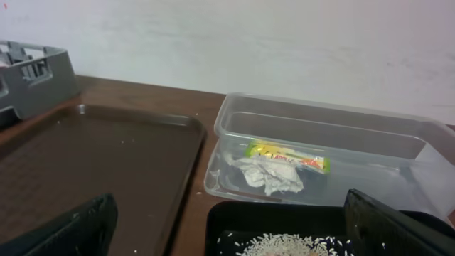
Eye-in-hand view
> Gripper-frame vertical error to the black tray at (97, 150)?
Down by 12.1 cm.
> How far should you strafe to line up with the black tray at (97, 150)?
Left by 21.4 cm.
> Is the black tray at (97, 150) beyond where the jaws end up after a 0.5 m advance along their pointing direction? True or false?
False.
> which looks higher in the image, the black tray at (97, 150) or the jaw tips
The black tray at (97, 150).
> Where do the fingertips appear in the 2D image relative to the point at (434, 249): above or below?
Above.
